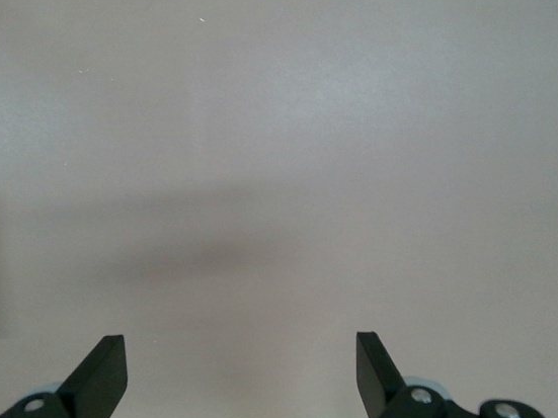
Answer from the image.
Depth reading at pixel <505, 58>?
That's 22.5in.
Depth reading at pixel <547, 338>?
That's 25.7in.
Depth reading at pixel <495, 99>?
That's 22.9in.
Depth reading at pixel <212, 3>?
That's 22.0in.
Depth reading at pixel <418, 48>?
That's 22.4in.
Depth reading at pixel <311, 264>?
That's 24.9in.
